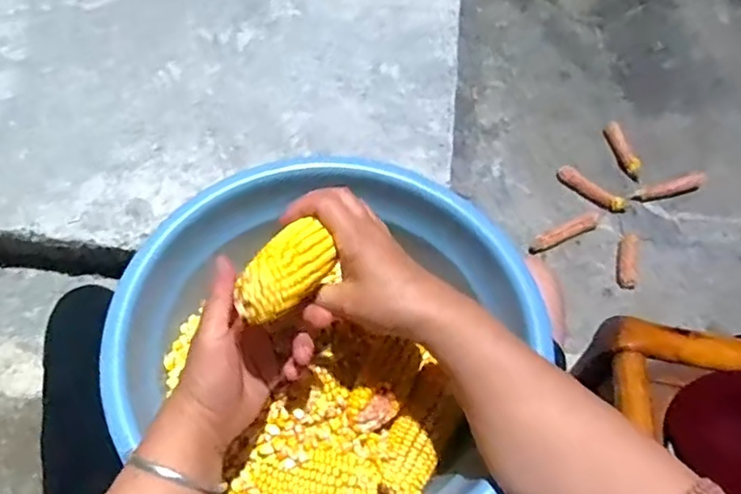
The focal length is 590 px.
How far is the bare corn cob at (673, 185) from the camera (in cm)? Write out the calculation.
Opposite edges: (630, 199), (706, 178)
True size ≈ 17.3 cm
Apparent size = √((706 - 630)² + (199 - 178)²) = 79 px
Depth = focal length × true size / apparent size = 590 × 17.3 / 79 = 129.2 cm
